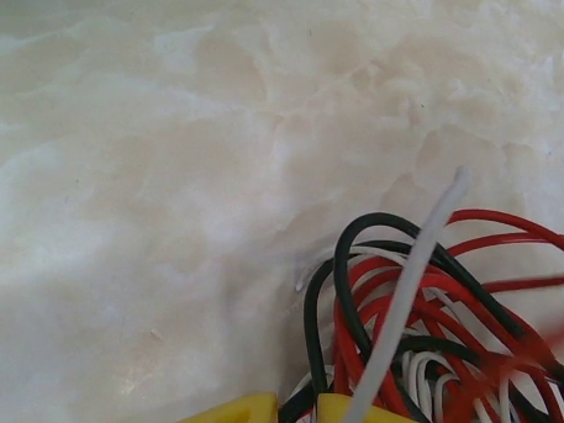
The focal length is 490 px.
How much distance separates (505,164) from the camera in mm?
189

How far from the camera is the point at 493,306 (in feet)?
0.437

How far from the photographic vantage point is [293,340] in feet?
0.421

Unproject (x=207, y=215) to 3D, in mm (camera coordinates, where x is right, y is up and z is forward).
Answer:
(-20, -1, 131)

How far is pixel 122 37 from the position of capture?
0.138 meters

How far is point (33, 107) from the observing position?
12.1 centimetres

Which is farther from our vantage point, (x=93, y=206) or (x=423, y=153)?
(x=423, y=153)

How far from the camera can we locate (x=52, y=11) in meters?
0.132

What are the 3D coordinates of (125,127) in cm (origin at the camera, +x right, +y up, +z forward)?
(-4.1, 2.2, 12.9)

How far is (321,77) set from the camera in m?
0.164

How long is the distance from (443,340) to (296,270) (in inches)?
1.72

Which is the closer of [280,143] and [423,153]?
[280,143]

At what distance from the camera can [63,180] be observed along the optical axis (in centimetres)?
11.8

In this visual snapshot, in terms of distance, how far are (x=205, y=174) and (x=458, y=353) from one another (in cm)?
8.3

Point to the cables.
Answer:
(451, 310)

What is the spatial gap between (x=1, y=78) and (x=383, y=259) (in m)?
0.108

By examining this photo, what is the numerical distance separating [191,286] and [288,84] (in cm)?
7.3

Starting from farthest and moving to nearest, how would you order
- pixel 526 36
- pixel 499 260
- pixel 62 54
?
pixel 526 36
pixel 499 260
pixel 62 54
